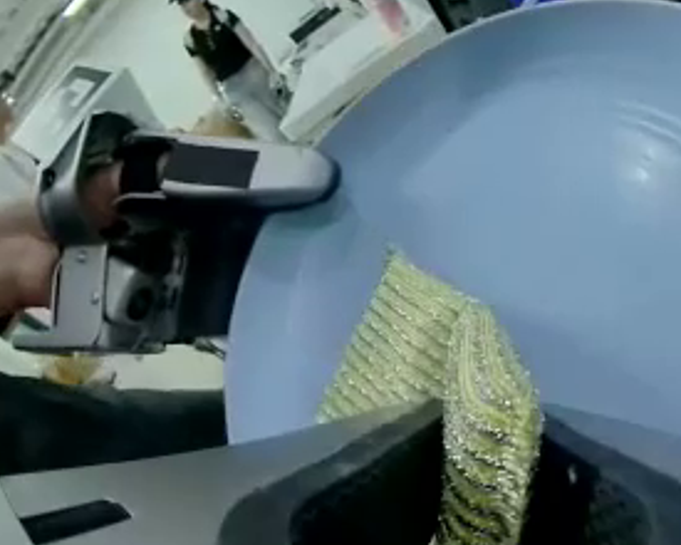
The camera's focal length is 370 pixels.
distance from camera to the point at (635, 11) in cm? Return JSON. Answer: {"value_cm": 8.8}
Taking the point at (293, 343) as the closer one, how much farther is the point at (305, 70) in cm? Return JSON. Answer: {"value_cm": 112.2}
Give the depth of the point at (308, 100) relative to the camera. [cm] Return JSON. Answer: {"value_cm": 98.6}
